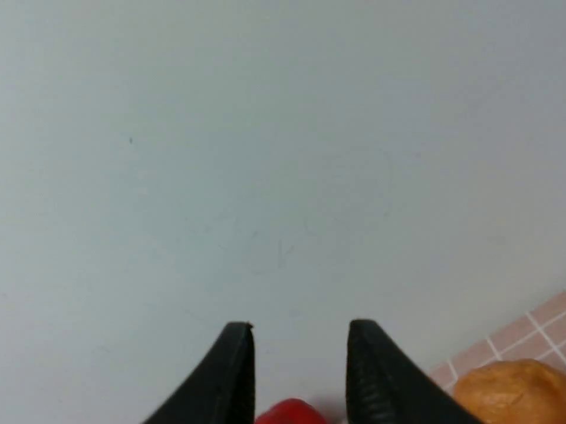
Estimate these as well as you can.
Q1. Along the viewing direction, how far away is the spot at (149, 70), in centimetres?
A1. 54.5

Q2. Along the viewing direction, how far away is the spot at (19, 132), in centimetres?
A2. 57.8

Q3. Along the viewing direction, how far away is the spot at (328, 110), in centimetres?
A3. 55.3

